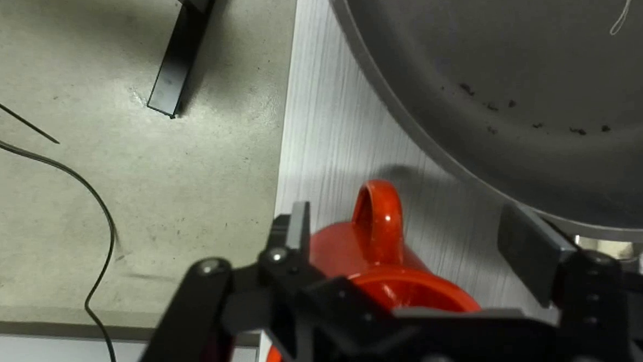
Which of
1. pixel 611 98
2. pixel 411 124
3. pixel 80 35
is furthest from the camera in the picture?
pixel 80 35

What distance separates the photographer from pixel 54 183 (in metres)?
1.08

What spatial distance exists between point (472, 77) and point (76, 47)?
3.657 feet

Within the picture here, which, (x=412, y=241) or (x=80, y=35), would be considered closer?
(x=412, y=241)

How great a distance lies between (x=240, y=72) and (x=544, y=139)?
37.20 inches

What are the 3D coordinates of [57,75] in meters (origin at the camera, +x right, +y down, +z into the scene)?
(-0.675, -0.270, 1.034)

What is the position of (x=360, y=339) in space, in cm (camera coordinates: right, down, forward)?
(0.8, 3.2, 8.1)

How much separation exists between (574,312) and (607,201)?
129mm

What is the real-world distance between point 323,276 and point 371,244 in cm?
6.9

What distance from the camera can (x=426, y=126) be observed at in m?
0.16

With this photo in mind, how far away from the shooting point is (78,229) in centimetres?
110.5

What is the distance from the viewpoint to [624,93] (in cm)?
21.7

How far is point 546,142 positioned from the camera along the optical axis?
0.708 feet

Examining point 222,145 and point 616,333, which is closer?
point 616,333

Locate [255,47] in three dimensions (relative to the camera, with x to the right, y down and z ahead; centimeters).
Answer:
(-17.4, -35.2, 104.9)

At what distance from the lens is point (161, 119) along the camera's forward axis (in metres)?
1.07

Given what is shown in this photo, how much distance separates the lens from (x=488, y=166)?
0.18 meters

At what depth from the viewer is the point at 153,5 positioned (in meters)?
1.02

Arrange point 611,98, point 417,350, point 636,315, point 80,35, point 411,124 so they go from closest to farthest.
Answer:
point 417,350
point 636,315
point 411,124
point 611,98
point 80,35

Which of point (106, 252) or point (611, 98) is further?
point (106, 252)

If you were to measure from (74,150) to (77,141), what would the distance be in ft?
0.09

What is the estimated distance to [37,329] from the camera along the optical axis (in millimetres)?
1115

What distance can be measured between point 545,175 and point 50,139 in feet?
3.91
